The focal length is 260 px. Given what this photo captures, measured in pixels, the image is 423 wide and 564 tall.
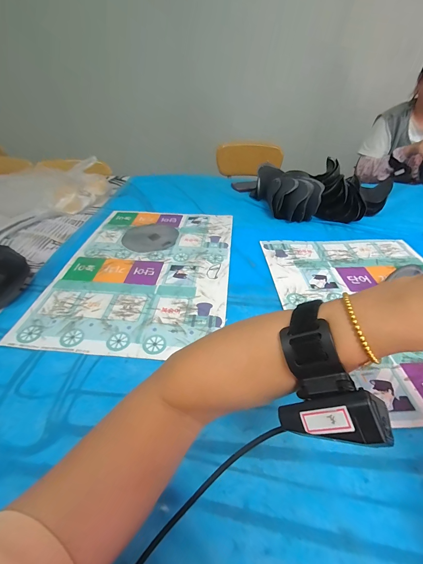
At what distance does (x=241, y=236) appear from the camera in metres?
0.726

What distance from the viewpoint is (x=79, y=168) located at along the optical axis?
0.900 m

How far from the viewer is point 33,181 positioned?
0.924 m

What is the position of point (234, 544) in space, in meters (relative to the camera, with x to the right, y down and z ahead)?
(0.023, 0.268, 0.268)

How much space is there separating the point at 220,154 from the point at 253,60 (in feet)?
3.514

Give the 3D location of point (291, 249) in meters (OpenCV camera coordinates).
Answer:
(0.209, -0.086, 0.686)

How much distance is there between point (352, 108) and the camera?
206.2 centimetres

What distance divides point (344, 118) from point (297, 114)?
0.370 metres

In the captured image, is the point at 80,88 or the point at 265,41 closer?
the point at 80,88

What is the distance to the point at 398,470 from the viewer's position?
12.43 inches

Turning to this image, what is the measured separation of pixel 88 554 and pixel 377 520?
29.2cm

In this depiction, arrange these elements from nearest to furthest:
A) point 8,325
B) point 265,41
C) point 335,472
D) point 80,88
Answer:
1. point 335,472
2. point 8,325
3. point 80,88
4. point 265,41

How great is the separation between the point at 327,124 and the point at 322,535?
2.601 m

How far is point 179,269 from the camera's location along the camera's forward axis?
2.040 ft

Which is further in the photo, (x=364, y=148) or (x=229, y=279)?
(x=364, y=148)

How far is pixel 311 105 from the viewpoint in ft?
6.952

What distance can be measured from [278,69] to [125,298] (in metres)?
2.292

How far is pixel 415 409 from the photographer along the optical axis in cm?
36.9

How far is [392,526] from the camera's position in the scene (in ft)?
0.912

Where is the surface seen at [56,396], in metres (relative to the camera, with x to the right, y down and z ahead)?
(-0.232, 0.171, 0.392)

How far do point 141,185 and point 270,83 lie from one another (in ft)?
5.499

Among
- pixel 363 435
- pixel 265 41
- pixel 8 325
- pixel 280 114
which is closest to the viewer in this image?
pixel 363 435

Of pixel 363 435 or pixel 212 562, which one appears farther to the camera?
pixel 212 562
